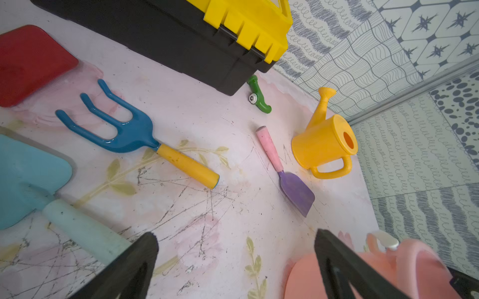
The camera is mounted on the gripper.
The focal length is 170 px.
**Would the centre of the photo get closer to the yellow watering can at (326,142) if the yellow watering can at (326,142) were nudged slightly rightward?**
no

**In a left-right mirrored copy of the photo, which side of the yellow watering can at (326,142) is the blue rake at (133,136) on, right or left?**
right

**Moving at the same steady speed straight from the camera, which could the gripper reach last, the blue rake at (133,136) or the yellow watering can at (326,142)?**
the yellow watering can

